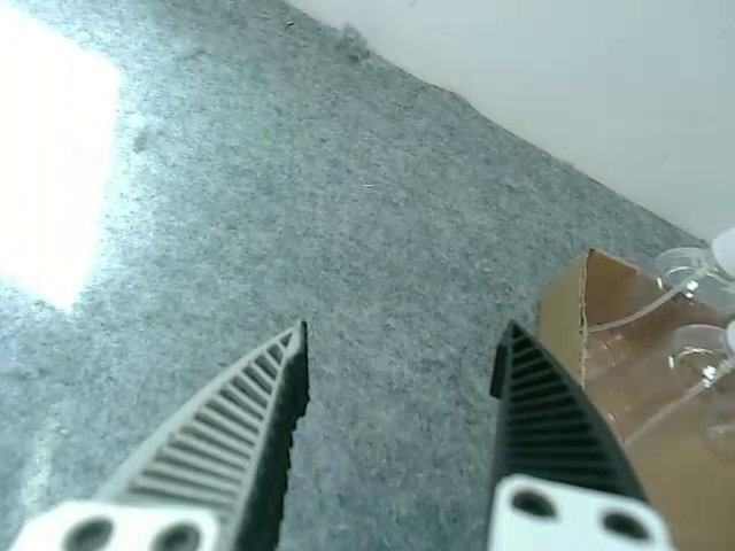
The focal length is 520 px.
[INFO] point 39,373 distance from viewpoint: 23 cm
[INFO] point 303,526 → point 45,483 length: 11 cm
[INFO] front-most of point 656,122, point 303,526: point 303,526
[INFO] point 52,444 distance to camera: 22 cm
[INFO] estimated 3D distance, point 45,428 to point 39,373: 3 cm
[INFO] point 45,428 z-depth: 22 cm
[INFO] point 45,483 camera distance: 21 cm
